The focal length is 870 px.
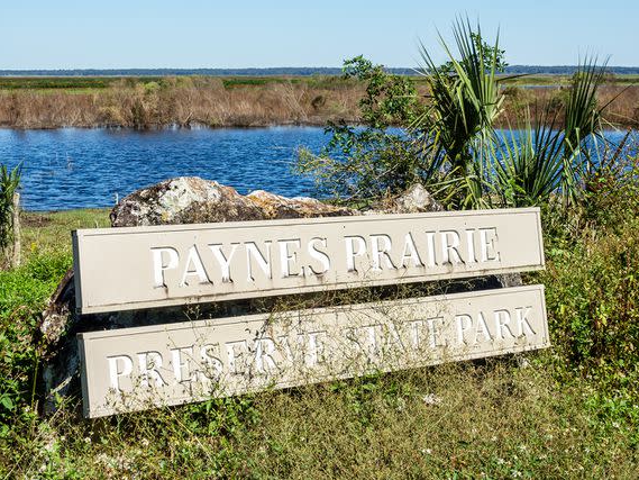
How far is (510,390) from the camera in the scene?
5098 millimetres

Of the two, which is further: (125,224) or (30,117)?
(30,117)

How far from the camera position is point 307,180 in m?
22.6

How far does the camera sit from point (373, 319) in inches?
194

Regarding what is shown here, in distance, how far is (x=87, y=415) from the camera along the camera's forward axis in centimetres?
425

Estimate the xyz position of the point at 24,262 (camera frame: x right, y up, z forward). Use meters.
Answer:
(-3.47, -0.26, 10.17)

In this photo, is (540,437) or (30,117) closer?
(540,437)

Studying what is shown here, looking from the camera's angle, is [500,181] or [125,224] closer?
[125,224]

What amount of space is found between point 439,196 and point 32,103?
4047 cm

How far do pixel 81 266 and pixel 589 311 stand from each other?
3.28 metres

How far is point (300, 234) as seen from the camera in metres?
4.80

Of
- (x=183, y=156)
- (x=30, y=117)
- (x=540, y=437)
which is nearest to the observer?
(x=540, y=437)

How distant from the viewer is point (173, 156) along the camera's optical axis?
3143 centimetres

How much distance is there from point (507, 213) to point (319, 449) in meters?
2.13

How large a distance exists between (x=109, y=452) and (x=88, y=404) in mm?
307

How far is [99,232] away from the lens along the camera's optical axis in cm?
429

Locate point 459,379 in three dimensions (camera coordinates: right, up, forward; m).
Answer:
(0.77, -0.77, 4.77)

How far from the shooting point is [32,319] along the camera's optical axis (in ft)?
17.5

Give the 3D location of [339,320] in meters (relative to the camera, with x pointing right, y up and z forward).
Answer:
(0.11, -0.45, 4.82)

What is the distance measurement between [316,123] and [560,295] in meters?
40.7

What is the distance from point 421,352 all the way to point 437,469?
125 centimetres

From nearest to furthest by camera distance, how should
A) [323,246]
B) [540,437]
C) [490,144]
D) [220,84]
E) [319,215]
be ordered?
[540,437]
[323,246]
[319,215]
[490,144]
[220,84]

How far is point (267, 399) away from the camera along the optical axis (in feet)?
14.9
